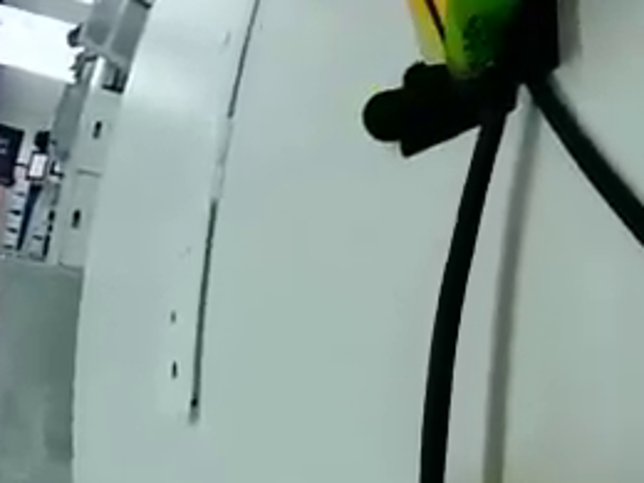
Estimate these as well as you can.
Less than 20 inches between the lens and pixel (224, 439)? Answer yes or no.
Yes
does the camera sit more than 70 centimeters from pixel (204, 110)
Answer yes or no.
No
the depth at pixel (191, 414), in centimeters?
Depth: 28.5 centimeters.
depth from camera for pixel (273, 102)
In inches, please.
I'd estimate 10.8 inches.
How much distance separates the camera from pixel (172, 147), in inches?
Maybe 17.6 inches.
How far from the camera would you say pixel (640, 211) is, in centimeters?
That's 9.1 centimeters.
